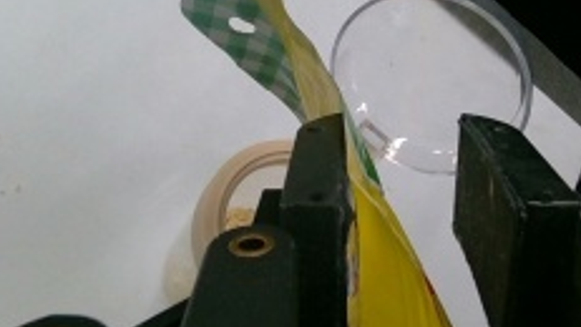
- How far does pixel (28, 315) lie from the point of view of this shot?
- about 26.3 centimeters
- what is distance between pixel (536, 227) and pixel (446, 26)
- about 13.4 centimeters
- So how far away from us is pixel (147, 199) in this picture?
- about 30.2 centimeters
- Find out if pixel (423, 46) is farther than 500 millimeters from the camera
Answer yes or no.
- no
